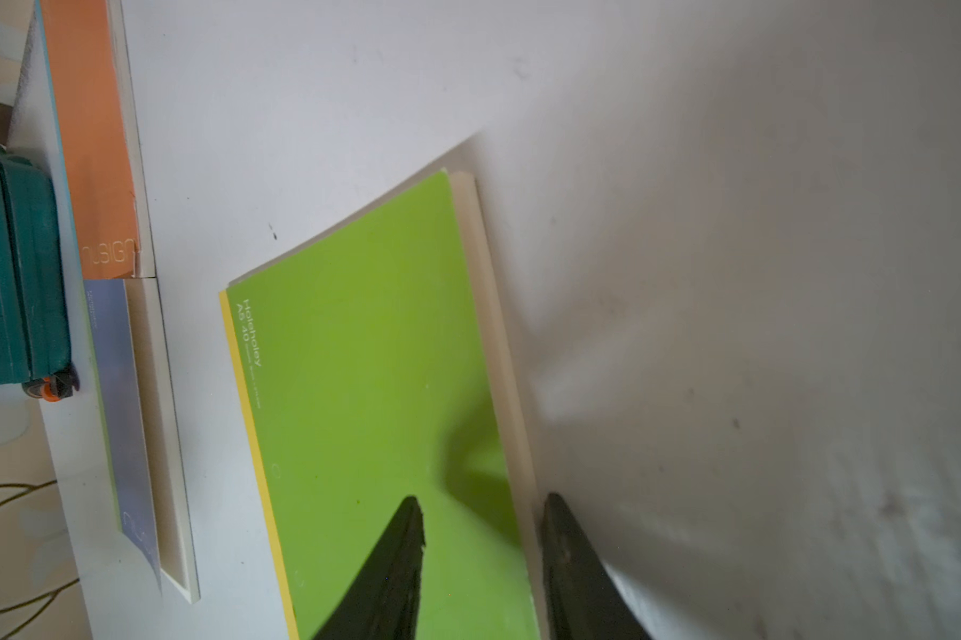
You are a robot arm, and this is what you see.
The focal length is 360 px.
Input: If I tell someone to run a cable straight from the camera to one object, which needs less cable, the green notebook near (356, 338) or the orange notebook near (86, 45)?
Output: the green notebook
Input: Which way, right or left in the camera view, would the green notebook near (356, 338) need to slide to close the horizontal gap with the orange notebook near (86, 45)?
Output: left
Input: Pulled directly away from the camera, would the purple notebook near (103, 292) lead the way ahead of the green notebook near (356, 338)?
Output: yes
Input: Relative to the purple notebook near (103, 292), is steering to the right a move away from or toward it?
Output: away from
Input: If a sideways scanning beam hits the orange notebook near (86, 45) after the green notebook near (356, 338), is it travelling toward the right or left?
Output: left
Input: From the camera's view, is it false that the purple notebook near (103, 292) is to the right of the gripper?
Output: yes
